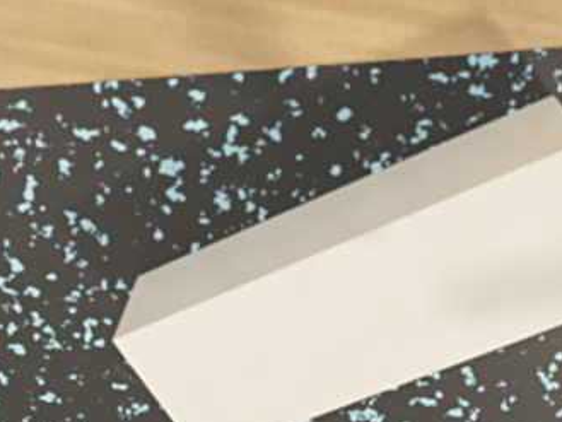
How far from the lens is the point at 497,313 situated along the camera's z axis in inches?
4.83

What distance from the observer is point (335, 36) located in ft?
0.407

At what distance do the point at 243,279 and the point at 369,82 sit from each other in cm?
3.9

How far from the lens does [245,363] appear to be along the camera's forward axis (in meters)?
0.129

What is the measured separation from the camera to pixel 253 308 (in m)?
0.124

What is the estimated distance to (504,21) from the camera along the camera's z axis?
0.121 m

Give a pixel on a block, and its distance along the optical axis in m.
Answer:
(381, 281), 0.121 m

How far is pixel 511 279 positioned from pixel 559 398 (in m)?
0.051

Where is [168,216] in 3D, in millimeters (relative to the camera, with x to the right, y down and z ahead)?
(-21, 1, 140)

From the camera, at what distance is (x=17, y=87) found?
13.1 cm

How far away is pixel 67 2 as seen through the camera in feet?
0.406

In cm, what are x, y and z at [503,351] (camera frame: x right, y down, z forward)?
(4.5, 2.9, 15.1)

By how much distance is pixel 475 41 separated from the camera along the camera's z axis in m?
0.123
